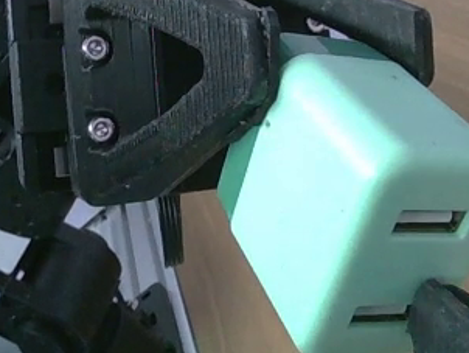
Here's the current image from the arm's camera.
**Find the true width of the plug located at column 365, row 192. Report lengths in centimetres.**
Approximately 4.6 centimetres.

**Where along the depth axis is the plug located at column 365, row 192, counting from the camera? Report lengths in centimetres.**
It's 8.4 centimetres away.

